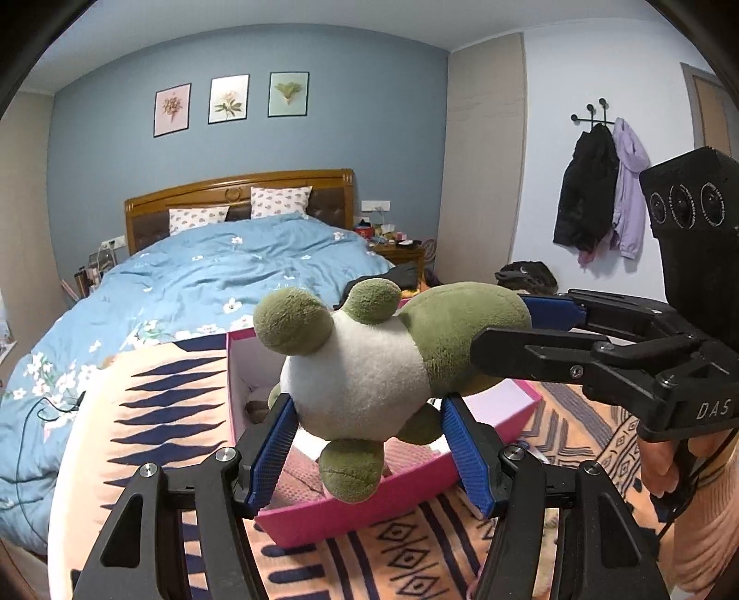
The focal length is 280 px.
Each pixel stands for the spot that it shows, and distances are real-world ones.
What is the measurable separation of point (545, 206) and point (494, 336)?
1822 mm

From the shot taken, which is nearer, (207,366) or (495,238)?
(207,366)

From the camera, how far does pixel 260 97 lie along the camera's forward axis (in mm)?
1436

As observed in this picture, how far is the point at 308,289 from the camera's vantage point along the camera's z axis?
954 millimetres

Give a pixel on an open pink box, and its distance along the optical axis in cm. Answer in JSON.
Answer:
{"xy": [324, 513], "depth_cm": 17.5}

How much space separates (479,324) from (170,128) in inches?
93.42

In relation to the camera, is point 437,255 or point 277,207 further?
point 437,255

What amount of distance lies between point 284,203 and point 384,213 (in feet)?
2.95

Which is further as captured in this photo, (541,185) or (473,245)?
(473,245)

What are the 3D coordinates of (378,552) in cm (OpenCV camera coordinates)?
(0.7, 21.8, 21.0)

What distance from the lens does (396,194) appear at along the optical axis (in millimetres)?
2198

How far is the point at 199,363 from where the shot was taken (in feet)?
1.39

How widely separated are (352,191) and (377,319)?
2.15 m

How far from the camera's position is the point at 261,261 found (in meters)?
1.14

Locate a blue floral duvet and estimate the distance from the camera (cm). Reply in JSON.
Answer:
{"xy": [208, 277], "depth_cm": 87.4}

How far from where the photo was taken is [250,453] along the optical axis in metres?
0.07

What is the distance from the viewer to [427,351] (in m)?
0.11

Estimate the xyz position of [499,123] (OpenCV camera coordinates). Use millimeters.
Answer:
(904, -1424, 1478)

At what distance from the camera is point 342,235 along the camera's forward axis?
64.23 inches
